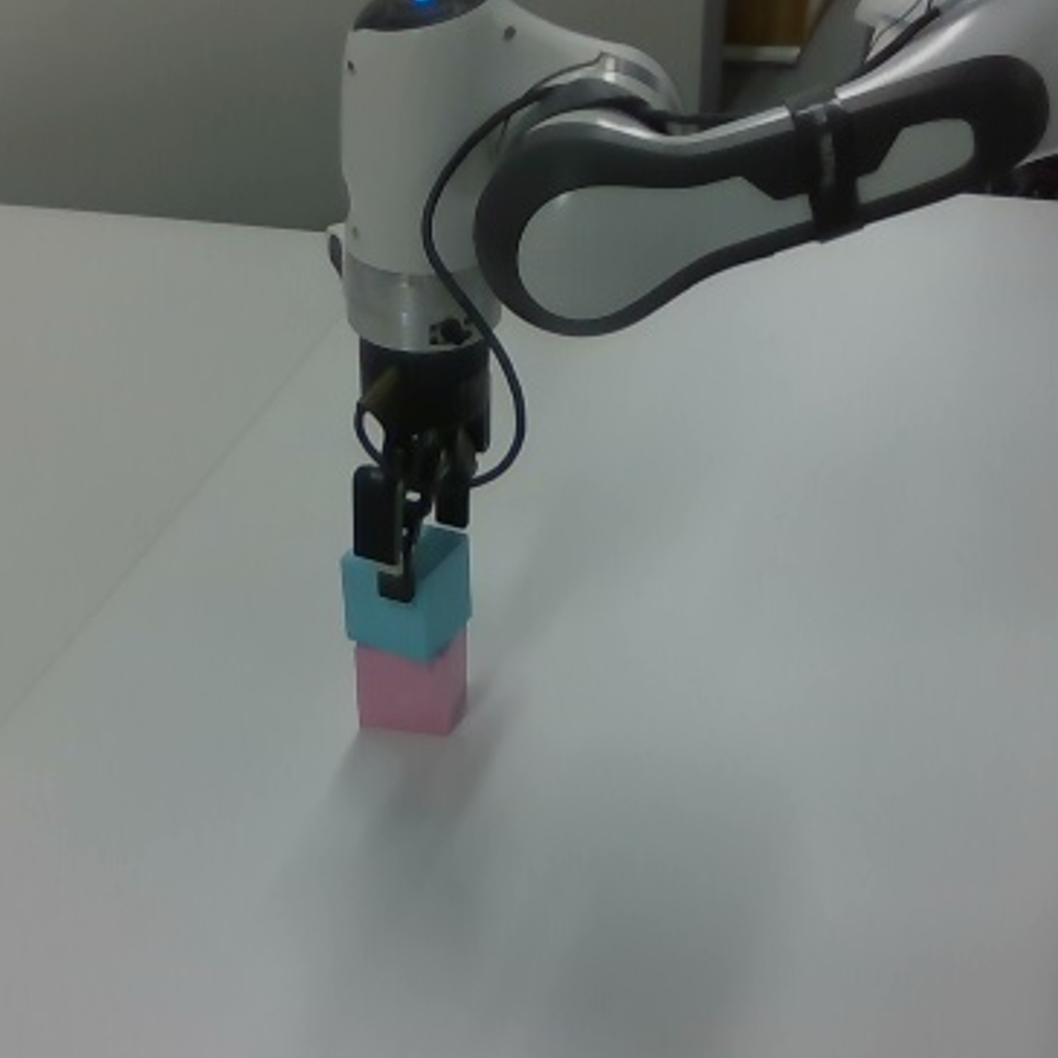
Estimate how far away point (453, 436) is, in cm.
104.5
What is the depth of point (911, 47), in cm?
80.1
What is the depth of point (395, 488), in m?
0.992
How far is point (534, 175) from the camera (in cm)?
81.4
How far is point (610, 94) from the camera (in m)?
0.854
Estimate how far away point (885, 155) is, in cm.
79.6
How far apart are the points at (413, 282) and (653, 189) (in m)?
0.166
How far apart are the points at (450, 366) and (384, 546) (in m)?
0.114
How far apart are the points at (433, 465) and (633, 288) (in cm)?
22.4
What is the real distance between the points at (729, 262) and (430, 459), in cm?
24.8
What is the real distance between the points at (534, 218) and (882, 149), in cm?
15.8
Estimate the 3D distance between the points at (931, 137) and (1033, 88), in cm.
4.9
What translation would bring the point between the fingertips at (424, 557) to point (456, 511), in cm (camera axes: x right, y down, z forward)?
2.1, -3.0, 1.7
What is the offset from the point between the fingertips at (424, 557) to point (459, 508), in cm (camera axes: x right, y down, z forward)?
2.3, -3.2, 1.4
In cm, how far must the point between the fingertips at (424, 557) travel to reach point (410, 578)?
4.9
